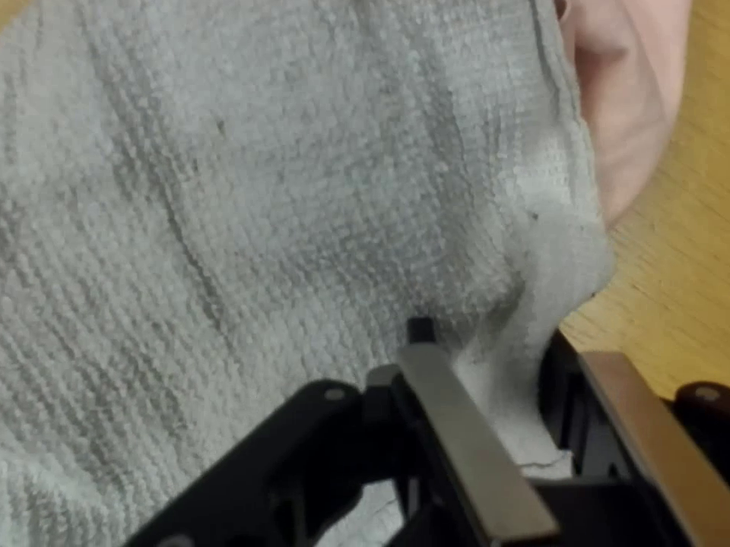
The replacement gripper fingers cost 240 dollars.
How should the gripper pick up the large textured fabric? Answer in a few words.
Pinch it by the edge.
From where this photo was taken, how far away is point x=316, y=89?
From where the picture was taken, point x=316, y=89 is about 151 millimeters away.
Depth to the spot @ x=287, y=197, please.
The camera sees the spot @ x=287, y=197 at a depth of 156 millimeters.
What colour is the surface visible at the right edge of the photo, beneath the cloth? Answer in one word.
Yellow
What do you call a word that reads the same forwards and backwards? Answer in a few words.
A palindrome.
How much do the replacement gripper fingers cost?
They cost 240 dollars.
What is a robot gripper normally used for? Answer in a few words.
Grasping and moving objects.
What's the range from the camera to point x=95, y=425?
The camera sees point x=95, y=425 at a depth of 169 millimeters.
